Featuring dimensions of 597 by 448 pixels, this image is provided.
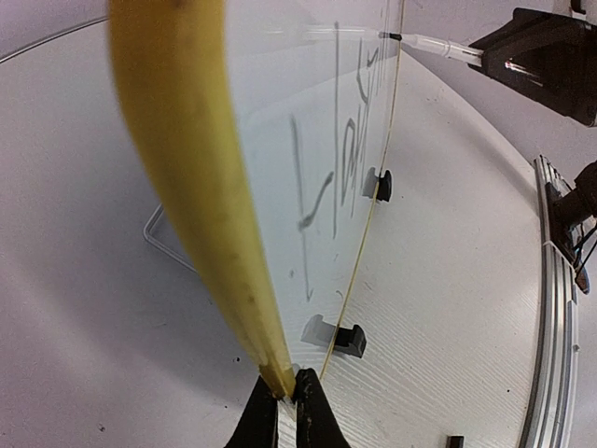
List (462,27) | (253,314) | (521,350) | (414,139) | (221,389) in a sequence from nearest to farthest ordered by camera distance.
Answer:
(253,314) < (221,389) < (521,350) < (414,139) < (462,27)

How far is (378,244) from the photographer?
0.914 feet

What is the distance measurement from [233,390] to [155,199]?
0.148m

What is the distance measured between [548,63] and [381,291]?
0.710 feet

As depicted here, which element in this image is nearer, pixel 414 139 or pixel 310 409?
pixel 310 409

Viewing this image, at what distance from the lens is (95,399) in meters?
0.143

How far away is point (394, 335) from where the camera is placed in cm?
23.5

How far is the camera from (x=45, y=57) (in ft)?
0.857

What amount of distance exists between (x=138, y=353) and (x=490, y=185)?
0.497 metres

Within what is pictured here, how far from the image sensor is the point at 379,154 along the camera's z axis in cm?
33.3

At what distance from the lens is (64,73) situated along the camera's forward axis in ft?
0.849

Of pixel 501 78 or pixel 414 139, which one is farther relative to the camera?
pixel 414 139

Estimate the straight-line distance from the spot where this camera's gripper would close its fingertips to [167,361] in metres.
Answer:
0.115

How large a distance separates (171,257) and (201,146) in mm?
178

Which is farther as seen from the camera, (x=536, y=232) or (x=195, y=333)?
(x=536, y=232)

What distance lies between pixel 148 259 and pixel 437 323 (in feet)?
0.801

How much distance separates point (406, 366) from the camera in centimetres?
22.4

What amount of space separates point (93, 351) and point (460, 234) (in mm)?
367

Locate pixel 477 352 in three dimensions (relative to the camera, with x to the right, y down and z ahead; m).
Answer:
(0.181, 0.130, 0.253)

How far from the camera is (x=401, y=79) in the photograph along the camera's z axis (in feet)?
1.642

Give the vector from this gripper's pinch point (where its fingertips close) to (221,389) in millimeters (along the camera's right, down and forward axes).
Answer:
(-43, 54, 81)

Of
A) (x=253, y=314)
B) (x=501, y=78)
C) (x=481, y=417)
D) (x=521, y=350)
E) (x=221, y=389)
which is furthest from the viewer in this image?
(x=521, y=350)

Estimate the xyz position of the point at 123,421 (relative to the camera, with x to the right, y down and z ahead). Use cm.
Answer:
(-9.8, 11.9, 14.3)

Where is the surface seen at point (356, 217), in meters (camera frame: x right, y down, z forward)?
(0.059, -0.001, 0.281)

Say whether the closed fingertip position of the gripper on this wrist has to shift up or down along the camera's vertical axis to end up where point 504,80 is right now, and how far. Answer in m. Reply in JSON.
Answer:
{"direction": "up", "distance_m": 0.133}

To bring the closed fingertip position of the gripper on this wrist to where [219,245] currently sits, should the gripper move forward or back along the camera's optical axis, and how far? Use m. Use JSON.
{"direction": "back", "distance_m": 0.038}

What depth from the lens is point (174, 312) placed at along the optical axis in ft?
0.624
